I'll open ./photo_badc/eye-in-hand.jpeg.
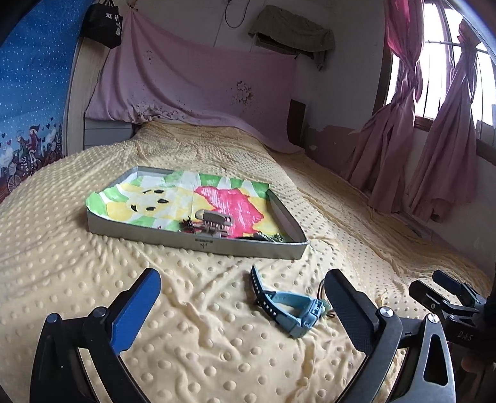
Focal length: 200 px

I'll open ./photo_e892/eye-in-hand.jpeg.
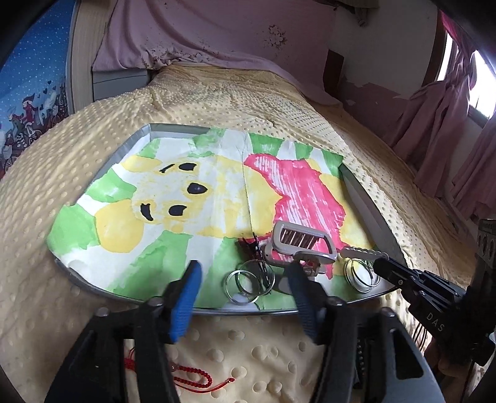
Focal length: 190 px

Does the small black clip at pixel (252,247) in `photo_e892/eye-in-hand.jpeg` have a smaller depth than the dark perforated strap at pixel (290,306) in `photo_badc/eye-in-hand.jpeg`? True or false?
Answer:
True
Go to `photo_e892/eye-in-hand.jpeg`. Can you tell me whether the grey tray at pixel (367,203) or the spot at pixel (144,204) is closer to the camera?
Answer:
spot at pixel (144,204)
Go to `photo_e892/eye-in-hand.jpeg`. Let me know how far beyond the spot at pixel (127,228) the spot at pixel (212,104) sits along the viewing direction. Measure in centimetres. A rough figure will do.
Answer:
29
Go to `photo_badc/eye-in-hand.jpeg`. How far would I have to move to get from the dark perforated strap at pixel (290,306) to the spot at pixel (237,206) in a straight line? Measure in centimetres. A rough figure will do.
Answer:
26
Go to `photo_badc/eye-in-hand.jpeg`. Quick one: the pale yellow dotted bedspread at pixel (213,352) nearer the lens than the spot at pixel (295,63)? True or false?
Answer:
True
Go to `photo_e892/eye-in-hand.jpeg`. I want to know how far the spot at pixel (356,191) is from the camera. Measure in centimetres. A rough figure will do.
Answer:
28
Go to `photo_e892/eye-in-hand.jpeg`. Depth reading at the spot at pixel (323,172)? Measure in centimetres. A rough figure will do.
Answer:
30
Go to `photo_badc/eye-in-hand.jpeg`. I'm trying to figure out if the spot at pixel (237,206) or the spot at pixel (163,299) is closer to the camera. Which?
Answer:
spot at pixel (163,299)
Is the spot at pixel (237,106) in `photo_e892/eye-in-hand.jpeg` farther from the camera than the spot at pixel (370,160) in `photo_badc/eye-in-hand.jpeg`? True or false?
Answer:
False
